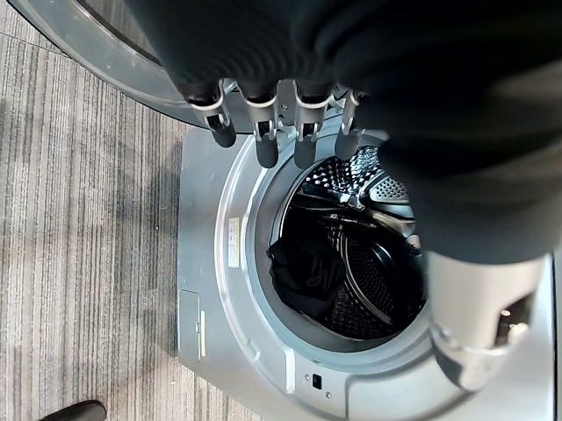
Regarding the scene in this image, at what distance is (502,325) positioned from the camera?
6.4 cm

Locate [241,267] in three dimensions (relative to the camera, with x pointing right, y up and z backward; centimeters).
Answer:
(-7.4, -7.0, -45.0)

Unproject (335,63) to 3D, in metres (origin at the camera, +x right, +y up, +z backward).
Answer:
(0.011, 0.036, -0.061)

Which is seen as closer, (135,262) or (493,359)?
(493,359)

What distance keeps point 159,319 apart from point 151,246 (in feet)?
0.51

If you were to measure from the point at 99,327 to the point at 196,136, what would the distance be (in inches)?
16.16

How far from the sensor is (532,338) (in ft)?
0.68

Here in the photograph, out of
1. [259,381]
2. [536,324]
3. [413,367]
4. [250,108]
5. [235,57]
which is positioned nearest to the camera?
[235,57]

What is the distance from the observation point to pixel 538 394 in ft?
0.67

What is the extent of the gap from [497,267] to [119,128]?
0.64 meters

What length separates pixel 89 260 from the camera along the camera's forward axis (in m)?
0.50

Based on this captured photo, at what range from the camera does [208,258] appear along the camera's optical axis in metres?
0.49

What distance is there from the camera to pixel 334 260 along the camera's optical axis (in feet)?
1.32

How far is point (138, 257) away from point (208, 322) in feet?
0.66

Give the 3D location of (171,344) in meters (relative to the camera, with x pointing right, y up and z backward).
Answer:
(-0.247, -0.255, -0.587)

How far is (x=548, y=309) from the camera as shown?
0.20 meters

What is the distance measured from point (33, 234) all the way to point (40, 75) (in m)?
0.28

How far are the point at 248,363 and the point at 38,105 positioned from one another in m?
0.56

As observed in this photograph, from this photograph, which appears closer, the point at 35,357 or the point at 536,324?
the point at 536,324

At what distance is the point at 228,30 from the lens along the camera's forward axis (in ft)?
0.20

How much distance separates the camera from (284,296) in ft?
1.36

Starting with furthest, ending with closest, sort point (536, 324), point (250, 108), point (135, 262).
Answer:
point (135, 262) > point (536, 324) > point (250, 108)

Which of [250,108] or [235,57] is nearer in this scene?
[235,57]
